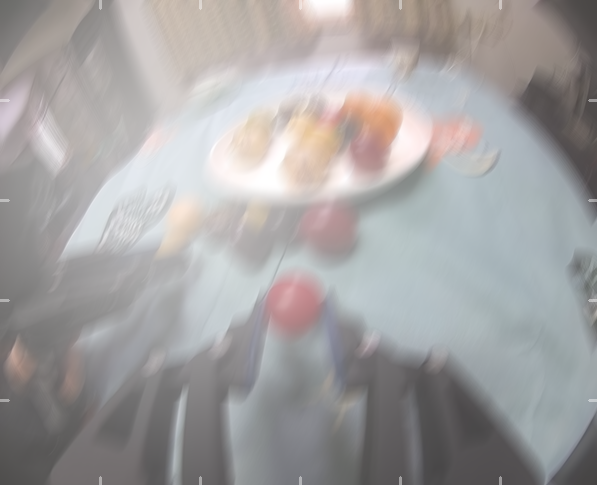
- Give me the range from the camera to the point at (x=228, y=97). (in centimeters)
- The depth is 50.9 centimetres.
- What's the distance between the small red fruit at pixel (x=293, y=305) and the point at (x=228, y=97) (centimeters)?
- About 61.3 centimetres apart.
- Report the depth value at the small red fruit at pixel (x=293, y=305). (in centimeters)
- Approximately 10.5 centimetres.
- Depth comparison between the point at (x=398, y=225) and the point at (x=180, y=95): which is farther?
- The point at (x=180, y=95) is further away.
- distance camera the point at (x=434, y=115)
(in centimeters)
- Roughly 25.6 centimetres.
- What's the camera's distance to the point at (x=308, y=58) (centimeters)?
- Somewhere near 89.5 centimetres.
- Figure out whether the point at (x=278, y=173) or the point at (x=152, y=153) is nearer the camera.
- The point at (x=278, y=173) is nearer.
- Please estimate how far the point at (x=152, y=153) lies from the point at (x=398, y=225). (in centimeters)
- My estimate is 50.5 centimetres.
